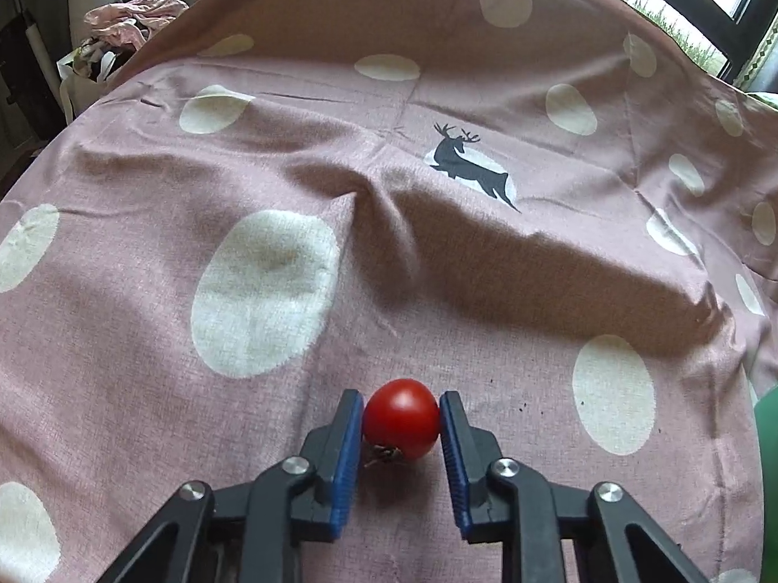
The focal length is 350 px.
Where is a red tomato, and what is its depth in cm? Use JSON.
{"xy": [400, 417], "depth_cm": 10.9}
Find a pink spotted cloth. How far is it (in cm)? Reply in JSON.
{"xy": [178, 397], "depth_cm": 10.3}
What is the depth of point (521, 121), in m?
0.276
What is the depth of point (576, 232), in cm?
20.5
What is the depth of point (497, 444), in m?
0.092
